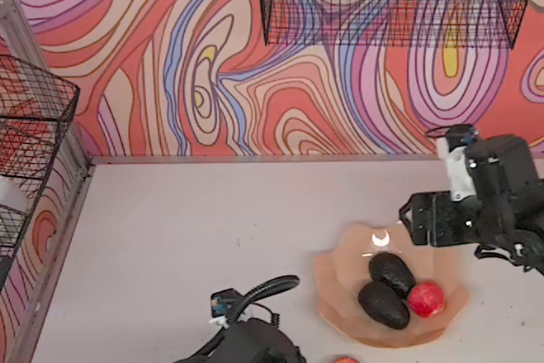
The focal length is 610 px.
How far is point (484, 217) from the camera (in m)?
0.682
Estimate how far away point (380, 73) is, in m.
1.142
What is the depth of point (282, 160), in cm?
128.9
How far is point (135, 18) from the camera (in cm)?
103.8
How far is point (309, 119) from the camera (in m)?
1.213
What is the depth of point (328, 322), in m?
0.931
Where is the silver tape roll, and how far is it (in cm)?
(6, 189), 74.8 cm
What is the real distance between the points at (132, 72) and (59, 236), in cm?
34.4
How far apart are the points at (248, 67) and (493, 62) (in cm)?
45.4
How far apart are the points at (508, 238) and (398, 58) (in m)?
0.596
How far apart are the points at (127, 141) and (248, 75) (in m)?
0.311
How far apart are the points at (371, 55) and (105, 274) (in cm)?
77.4
